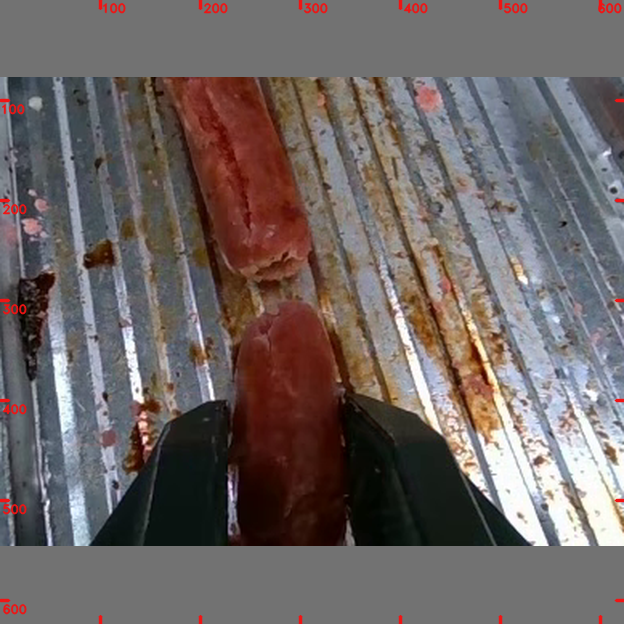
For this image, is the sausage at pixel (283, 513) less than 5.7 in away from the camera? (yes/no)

Yes.

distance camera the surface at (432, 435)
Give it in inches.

3.2 in.

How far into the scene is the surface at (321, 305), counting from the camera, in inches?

5.0 in.

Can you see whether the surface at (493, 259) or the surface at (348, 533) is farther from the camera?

The surface at (493, 259).

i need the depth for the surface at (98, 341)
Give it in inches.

4.9 in.

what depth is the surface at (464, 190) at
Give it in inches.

5.6 in.

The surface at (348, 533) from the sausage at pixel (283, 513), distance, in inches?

0.7 in.

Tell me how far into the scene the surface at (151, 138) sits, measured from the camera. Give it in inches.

5.6 in.

